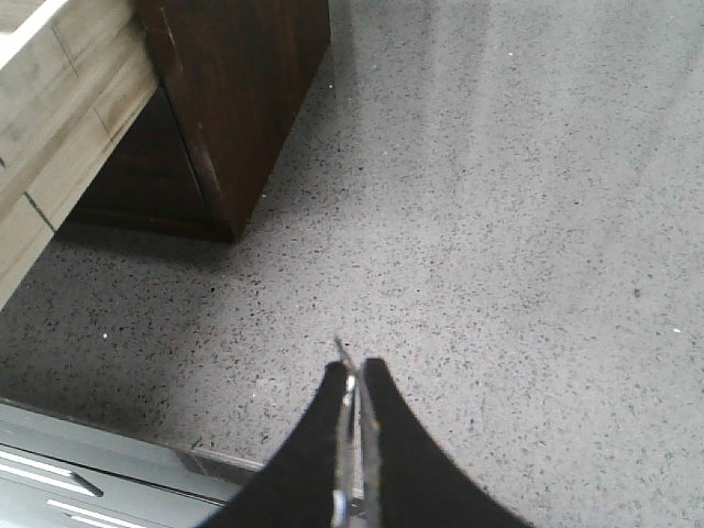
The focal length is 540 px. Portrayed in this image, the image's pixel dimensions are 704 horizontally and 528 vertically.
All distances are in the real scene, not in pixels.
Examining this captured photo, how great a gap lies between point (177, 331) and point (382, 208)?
0.150 meters

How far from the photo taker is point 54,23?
20.0cm

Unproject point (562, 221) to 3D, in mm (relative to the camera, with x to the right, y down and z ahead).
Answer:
(132, -20, 345)

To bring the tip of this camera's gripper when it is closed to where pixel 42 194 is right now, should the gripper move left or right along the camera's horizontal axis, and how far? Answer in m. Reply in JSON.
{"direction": "left", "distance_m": 0.120}

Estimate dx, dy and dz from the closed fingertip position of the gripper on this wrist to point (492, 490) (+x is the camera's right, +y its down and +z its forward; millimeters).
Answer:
(61, 76, 129)

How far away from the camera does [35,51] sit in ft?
0.634

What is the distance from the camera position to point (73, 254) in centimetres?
34.5

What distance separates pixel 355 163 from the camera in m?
0.388

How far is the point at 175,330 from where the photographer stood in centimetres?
30.7

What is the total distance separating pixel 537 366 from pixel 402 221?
0.406 feet

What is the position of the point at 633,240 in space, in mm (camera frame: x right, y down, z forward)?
(170, -7, 333)

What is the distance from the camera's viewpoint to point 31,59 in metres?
0.192

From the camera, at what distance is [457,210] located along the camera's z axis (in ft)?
1.167

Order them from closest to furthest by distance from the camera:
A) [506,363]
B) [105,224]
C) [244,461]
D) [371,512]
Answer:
[371,512] < [244,461] < [506,363] < [105,224]

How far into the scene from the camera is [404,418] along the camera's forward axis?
0.088 metres

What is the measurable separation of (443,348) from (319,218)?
0.399 feet

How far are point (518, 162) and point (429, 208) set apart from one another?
0.079m

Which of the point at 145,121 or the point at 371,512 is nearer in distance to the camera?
the point at 371,512

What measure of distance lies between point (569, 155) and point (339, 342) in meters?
0.220

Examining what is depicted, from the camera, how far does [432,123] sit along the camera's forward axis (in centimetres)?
41.4

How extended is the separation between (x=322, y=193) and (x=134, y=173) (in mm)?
120

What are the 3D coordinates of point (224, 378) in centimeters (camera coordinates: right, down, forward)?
(-7.0, 6.7, 28.7)

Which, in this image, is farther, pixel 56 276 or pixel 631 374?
pixel 56 276

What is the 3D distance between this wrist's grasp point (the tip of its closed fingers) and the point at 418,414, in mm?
163

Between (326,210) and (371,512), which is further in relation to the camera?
(326,210)

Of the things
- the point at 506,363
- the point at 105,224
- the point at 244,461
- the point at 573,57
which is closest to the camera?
the point at 244,461

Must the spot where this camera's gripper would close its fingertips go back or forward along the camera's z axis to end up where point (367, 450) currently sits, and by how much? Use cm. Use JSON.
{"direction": "back", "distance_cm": 2.9}
